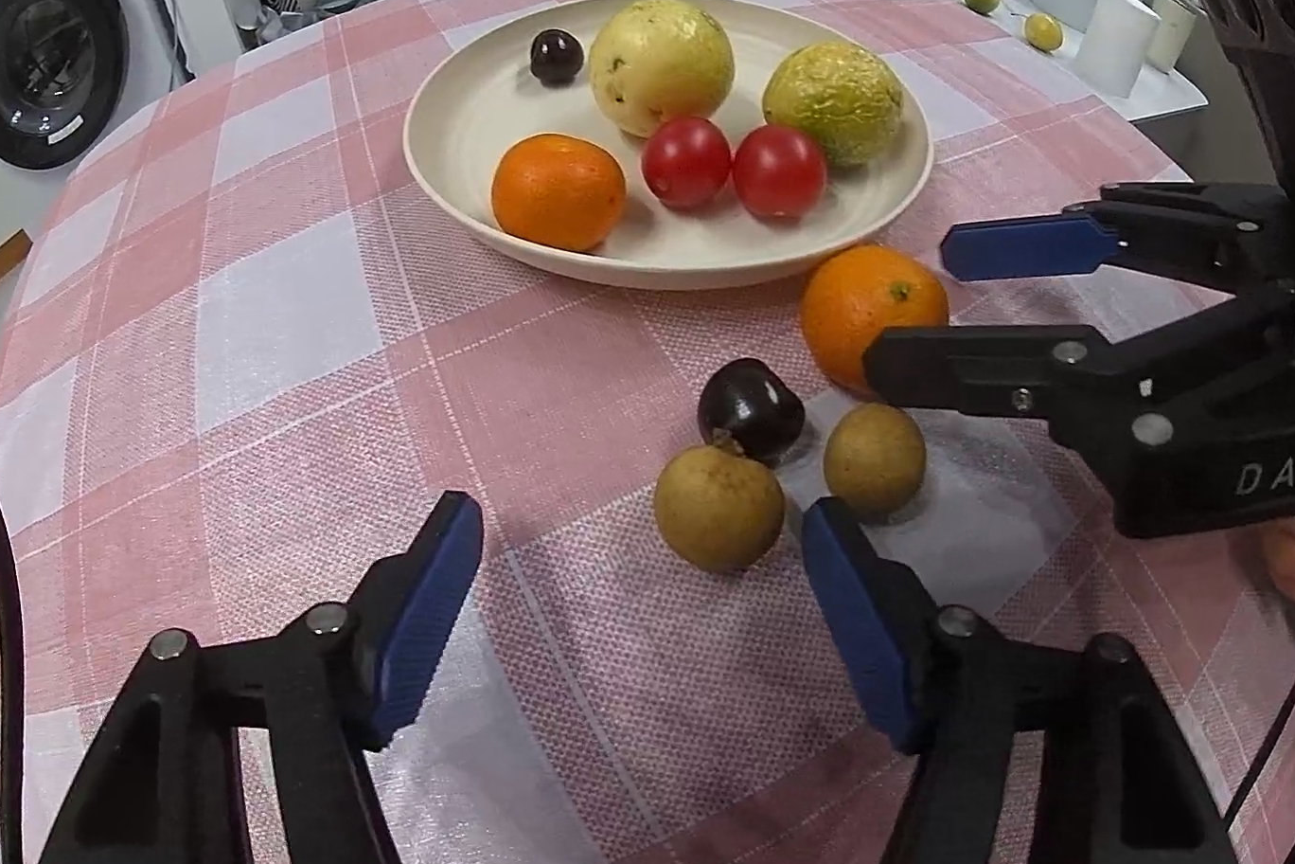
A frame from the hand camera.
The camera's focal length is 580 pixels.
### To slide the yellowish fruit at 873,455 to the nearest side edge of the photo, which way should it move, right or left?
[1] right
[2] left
[1]

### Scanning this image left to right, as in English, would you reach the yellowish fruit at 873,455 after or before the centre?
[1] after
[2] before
[1]

